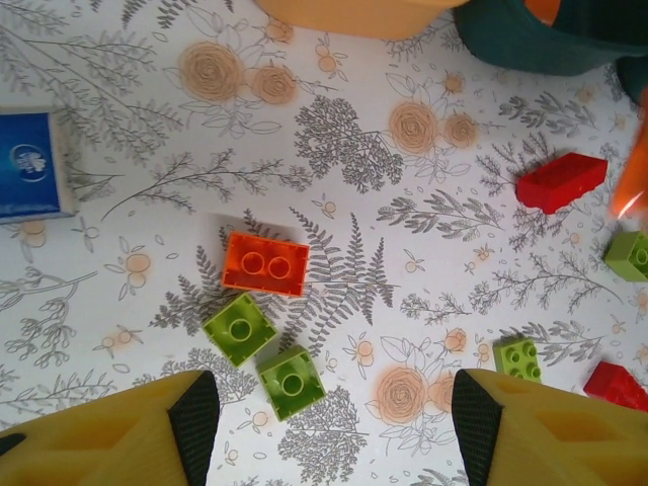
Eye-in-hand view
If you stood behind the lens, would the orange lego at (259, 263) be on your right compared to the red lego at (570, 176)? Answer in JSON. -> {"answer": "no"}
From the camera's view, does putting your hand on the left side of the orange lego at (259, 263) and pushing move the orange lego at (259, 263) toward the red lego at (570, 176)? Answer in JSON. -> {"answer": "yes"}
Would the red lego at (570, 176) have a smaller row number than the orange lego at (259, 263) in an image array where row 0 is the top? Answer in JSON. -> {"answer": "yes"}
